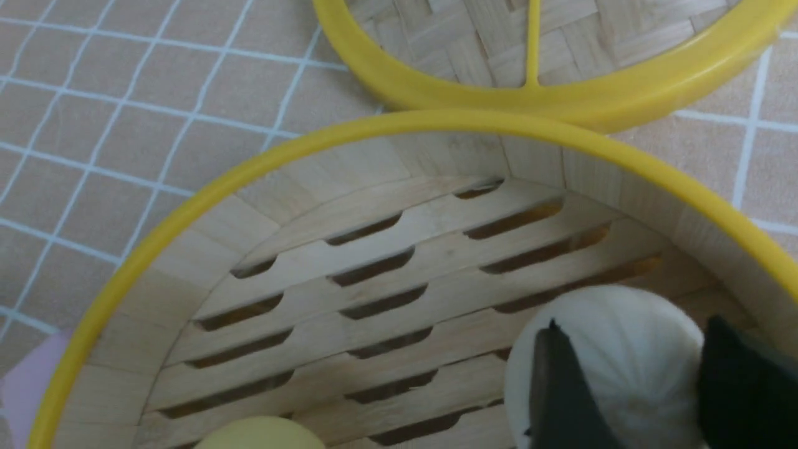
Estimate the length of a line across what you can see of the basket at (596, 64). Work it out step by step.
Physical size ≈ 15.3 cm
Edge pixels: (350, 66), (745, 66)
Size in pixels = 745 - 350 = 395 px
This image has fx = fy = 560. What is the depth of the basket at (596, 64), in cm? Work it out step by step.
Distance from the camera = focal length · physical size / size in pixels = 560 · 15.3 / 395 = 21.7 cm
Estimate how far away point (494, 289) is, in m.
0.182
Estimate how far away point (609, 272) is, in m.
0.173
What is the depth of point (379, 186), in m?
0.198
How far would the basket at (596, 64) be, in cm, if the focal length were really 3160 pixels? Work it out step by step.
Distance from the camera = focal length · physical size / size in pixels = 3160 · 15.3 / 395 = 122.4 cm
